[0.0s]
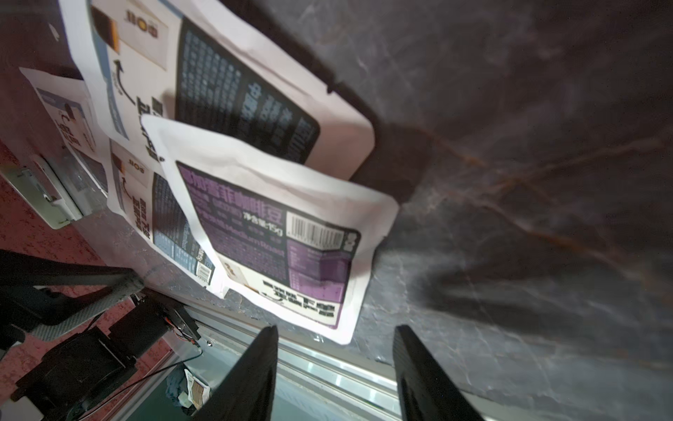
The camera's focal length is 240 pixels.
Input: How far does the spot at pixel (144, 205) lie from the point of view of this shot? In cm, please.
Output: About 16.7 cm.
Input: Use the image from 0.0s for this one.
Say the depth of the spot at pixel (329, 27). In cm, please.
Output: About 6.8 cm.
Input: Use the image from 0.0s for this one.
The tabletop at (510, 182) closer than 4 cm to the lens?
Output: No.
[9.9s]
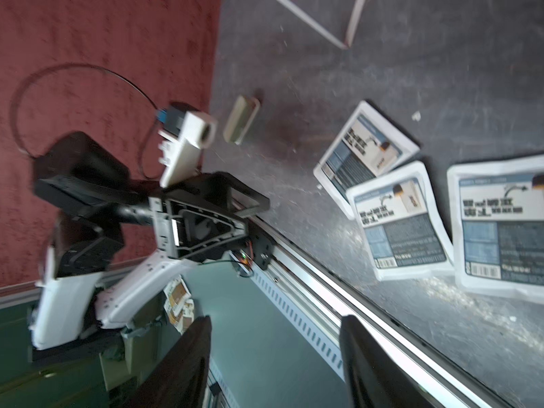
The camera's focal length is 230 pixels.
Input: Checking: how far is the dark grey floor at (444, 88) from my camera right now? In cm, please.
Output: About 24.9 cm.
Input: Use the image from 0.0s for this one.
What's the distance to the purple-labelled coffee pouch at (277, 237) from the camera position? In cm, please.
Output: About 9.4 cm.
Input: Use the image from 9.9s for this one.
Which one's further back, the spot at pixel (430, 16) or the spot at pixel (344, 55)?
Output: The spot at pixel (344, 55).
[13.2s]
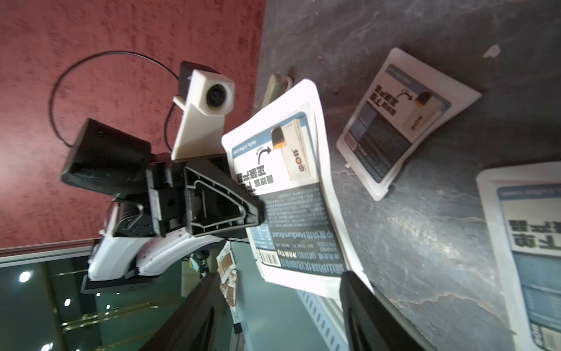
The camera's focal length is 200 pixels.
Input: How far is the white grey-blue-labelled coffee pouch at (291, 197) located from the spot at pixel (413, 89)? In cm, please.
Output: About 16.2 cm.
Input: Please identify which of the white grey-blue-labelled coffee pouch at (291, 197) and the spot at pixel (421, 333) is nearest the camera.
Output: The white grey-blue-labelled coffee pouch at (291, 197).
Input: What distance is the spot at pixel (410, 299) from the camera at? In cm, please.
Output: About 19.7 cm.
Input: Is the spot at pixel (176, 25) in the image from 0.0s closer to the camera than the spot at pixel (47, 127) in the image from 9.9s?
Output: Yes.
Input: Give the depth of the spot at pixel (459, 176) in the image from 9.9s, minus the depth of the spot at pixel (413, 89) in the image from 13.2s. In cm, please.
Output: 5.3 cm.
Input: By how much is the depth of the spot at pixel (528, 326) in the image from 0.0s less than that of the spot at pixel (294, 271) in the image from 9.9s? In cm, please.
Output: 34.8 cm.
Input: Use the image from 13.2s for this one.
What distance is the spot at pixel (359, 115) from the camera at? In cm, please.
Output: About 24.6 cm.
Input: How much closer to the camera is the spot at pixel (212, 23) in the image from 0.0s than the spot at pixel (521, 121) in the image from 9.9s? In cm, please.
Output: 13.6 cm.
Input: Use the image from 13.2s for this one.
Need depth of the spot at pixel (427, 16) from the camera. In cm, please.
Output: About 18.7 cm.
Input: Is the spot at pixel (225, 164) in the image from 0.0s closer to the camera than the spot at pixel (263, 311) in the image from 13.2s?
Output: Yes.
